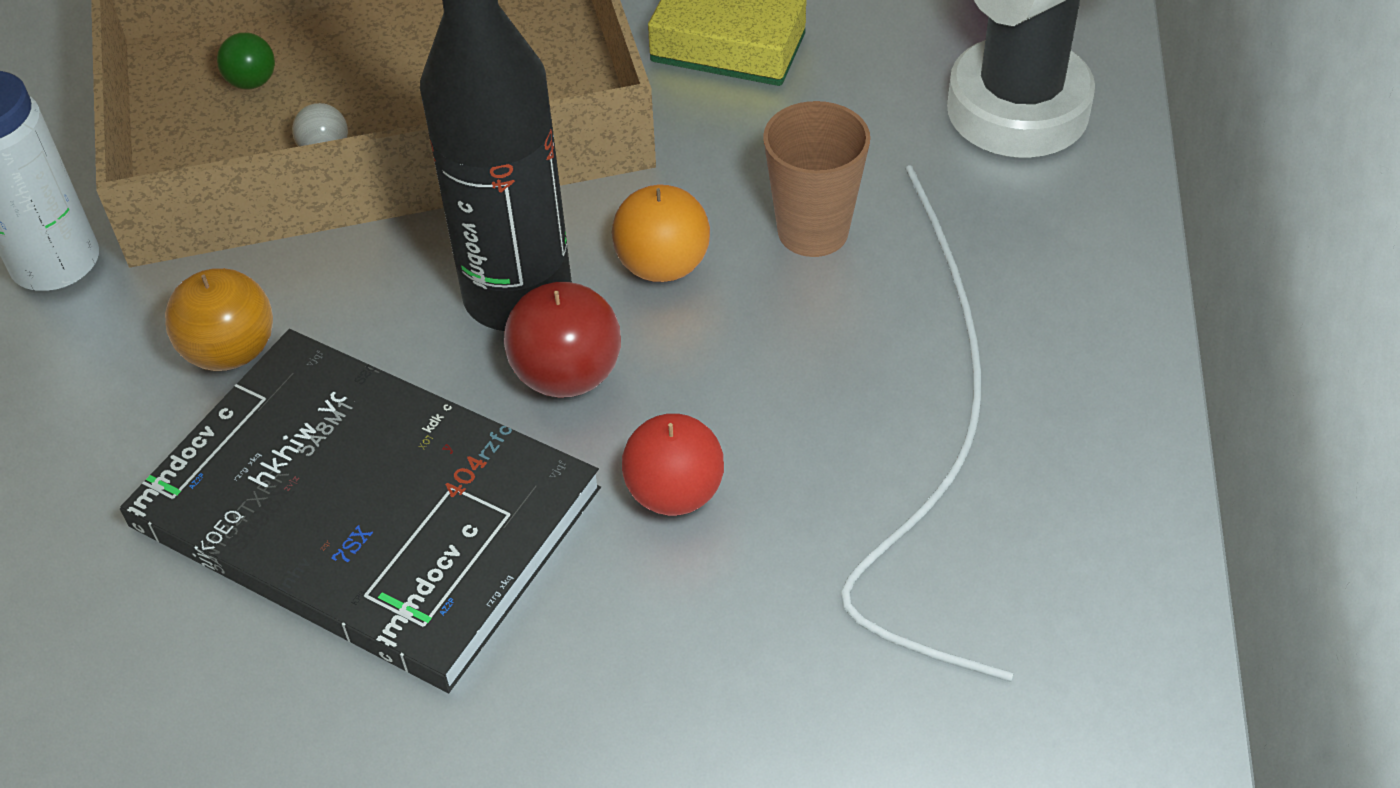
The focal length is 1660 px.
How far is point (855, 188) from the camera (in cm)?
111.5
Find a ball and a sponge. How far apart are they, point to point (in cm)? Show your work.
Ball: at (318, 125), depth ≈ 119.9 cm
Sponge: at (729, 36), depth ≈ 125.3 cm
Difference in the image plane ≈ 30.7 cm
Depth difference = 125.3 − 119.9 = 5.4 cm
Total distance = √(difference in the image plane² + depth difference²) = √(30.7² + 5.4²) = 31.2 cm
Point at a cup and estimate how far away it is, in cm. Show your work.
Location: (815, 195)
Edge pixels: (811, 101), (834, 251)
Size in the image = √((834 − 811)² + (251 − 101)²) = 152 px
Actual size ≈ 10.4 cm
Distance from the camera = focal length × actual size / size in the image = 1660 × 10.4 / 152 = 113.6 cm
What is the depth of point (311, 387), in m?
1.07
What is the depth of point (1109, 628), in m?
0.96
